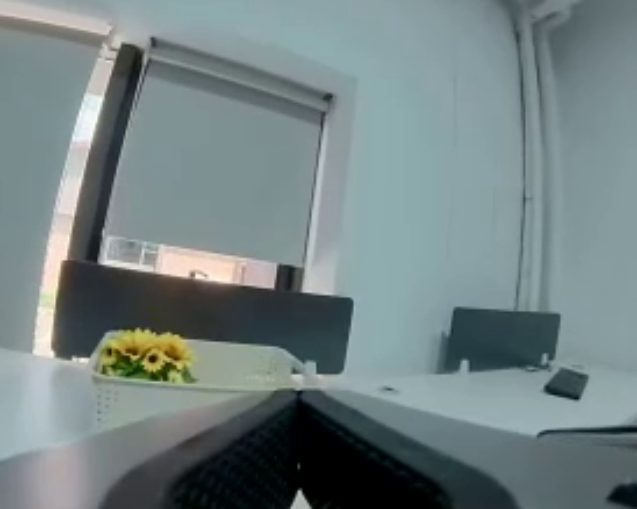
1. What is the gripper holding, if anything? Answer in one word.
Nothing
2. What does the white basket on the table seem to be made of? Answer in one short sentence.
The white basket seems to be made of plastic.
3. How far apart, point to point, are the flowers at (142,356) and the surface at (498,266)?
60.2 in
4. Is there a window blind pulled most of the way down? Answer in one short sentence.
Yes, a grey blind covers most of the window.
